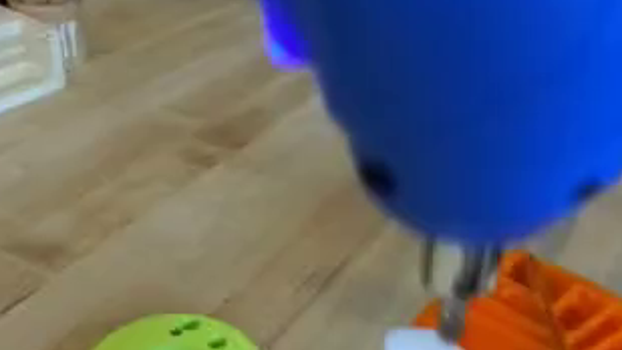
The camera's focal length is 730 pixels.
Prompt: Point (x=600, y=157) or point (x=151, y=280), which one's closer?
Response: Point (x=600, y=157).

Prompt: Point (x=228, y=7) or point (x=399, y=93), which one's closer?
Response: Point (x=399, y=93).

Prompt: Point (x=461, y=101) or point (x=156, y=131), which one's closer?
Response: Point (x=461, y=101).

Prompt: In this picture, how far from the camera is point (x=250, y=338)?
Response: 412 millimeters.

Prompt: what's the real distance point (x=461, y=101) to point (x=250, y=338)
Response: 351 millimeters.

